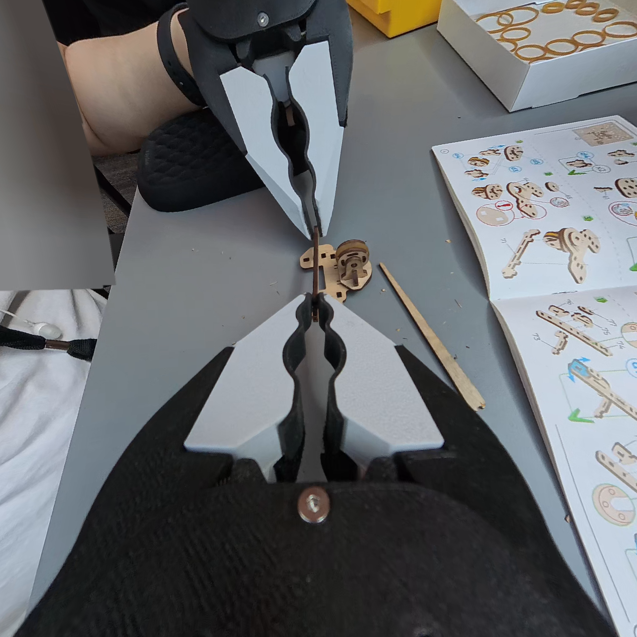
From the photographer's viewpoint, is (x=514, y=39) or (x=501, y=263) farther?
(x=514, y=39)

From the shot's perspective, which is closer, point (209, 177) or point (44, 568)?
point (44, 568)

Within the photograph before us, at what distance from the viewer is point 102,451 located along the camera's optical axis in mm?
159

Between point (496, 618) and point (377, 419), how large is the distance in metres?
0.04

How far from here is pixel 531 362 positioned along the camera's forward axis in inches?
5.44

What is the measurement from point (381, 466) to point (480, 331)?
0.13 meters

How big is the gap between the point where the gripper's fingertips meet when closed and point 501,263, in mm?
115

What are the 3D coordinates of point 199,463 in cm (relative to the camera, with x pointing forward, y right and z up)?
(6.1, -2.7, -3.3)

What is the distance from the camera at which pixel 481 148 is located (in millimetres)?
219

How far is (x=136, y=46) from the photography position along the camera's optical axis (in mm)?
234

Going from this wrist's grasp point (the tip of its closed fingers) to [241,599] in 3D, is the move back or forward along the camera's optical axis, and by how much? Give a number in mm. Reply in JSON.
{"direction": "back", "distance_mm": 113}

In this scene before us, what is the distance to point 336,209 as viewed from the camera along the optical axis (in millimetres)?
216

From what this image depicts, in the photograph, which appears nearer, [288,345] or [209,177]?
[288,345]

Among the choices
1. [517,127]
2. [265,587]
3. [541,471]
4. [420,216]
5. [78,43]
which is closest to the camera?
[265,587]

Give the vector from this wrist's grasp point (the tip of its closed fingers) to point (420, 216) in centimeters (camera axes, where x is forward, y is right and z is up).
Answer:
(4.7, 7.8, 6.3)

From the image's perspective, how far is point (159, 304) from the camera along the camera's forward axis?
201 mm

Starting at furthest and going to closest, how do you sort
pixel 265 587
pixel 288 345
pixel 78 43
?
pixel 78 43
pixel 288 345
pixel 265 587

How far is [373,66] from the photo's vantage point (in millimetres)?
304

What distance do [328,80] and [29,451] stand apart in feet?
0.98

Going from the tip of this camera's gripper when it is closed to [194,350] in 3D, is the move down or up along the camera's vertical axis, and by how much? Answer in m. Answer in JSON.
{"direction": "down", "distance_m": 0.035}

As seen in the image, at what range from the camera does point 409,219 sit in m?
0.20

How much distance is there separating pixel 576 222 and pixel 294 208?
17.6 centimetres

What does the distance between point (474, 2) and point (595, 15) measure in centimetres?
12.0

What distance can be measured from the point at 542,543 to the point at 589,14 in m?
0.49

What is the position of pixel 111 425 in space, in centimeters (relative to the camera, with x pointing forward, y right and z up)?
(16.5, -12.8, -6.6)

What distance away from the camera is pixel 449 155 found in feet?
0.72

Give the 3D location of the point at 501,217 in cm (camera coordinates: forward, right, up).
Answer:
(17.5, 12.0, 6.6)
